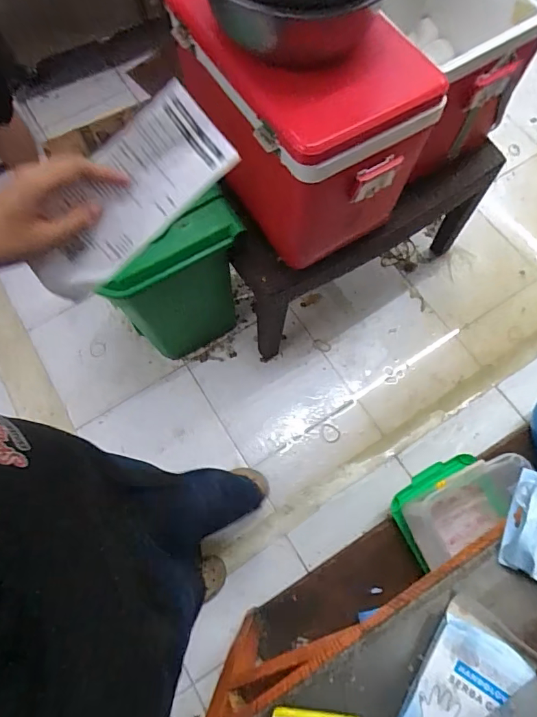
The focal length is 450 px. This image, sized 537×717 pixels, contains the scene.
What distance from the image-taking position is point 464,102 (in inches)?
37.72

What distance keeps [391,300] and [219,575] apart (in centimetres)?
104.6

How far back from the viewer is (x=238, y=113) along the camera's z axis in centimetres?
80.0

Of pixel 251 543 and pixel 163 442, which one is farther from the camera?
pixel 163 442

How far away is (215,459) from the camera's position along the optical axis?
1.423 meters

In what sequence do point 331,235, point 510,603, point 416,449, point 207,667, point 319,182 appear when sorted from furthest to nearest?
point 416,449 → point 207,667 → point 331,235 → point 319,182 → point 510,603

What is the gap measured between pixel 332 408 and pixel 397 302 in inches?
17.83

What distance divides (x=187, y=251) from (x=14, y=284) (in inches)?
34.02

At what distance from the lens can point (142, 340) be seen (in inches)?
60.75

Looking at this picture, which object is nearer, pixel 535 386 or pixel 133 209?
pixel 133 209

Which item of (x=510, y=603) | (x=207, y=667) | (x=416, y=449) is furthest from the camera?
(x=416, y=449)

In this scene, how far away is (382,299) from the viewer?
62.48 inches

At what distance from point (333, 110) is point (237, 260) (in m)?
0.400

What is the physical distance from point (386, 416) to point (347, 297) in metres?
0.444

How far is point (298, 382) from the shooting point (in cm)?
149.5

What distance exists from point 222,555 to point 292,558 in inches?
8.27

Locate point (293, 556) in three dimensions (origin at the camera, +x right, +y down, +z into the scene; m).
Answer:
(0.071, 0.563, 1.272)

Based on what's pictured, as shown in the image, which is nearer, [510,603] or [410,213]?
[510,603]

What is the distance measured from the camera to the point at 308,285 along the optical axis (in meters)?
1.208

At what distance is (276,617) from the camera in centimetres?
118.6

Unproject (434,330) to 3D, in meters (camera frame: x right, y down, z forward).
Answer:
(0.571, -0.095, 1.537)

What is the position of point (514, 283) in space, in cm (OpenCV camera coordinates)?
(88.3, -26.9, 160.7)

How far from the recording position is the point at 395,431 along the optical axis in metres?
1.424
